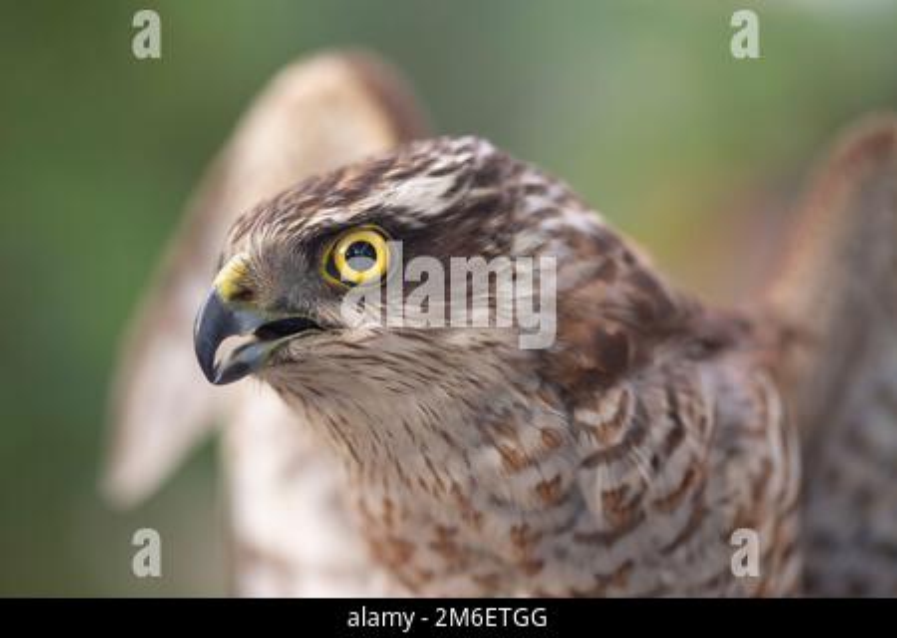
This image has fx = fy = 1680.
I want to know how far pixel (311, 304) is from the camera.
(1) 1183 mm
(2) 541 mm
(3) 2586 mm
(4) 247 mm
(4)
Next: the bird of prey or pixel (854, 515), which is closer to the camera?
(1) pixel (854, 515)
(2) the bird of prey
(2)
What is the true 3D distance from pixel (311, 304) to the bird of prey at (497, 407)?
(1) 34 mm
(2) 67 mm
(1)
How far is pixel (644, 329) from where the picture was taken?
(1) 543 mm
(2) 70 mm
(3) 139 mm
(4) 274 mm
(4)
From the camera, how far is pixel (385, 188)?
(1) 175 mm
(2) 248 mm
(2)
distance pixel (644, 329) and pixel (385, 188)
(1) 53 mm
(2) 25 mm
(1)
